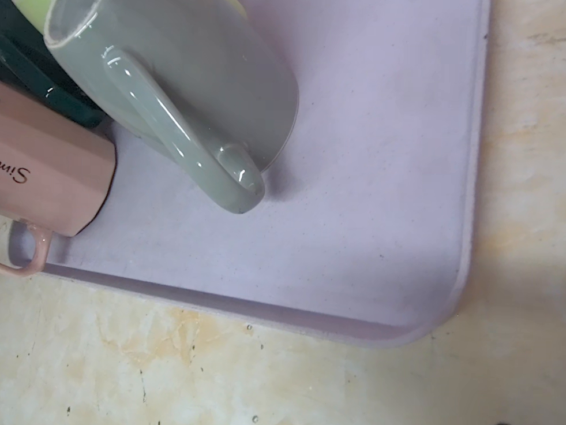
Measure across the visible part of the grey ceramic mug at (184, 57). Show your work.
Physical size ≈ 6.9 cm
Edges: (128, 127), (228, 5)
Size in pixels = √((228 − 128)² + (127 − 5)²) = 158 px
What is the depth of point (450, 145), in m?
0.165
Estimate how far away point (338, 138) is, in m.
0.196
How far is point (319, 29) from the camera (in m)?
0.225
